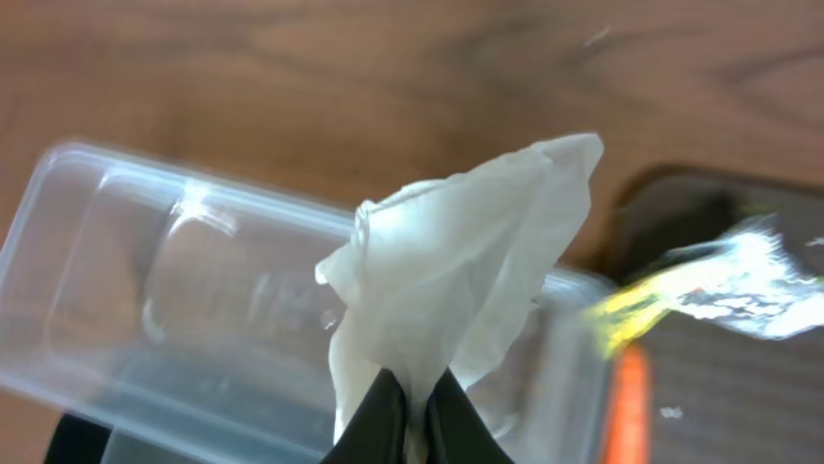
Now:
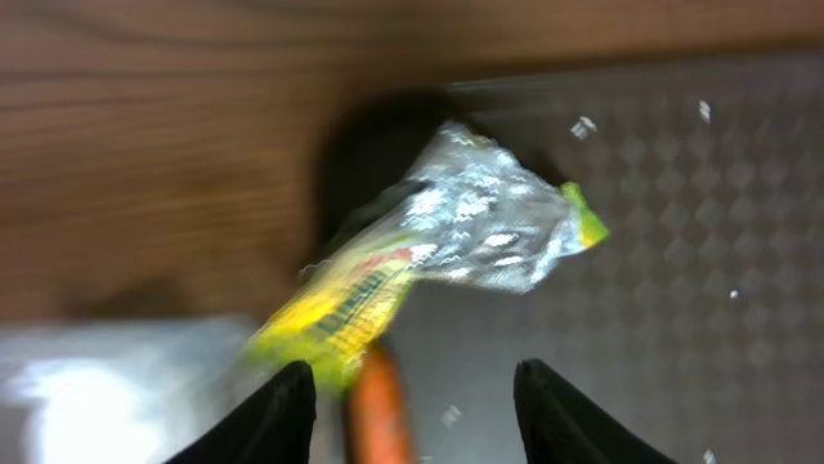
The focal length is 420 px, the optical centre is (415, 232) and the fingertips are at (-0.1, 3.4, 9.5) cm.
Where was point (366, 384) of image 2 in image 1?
[623, 366]
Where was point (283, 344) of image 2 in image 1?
[592, 320]
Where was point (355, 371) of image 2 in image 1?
[617, 354]
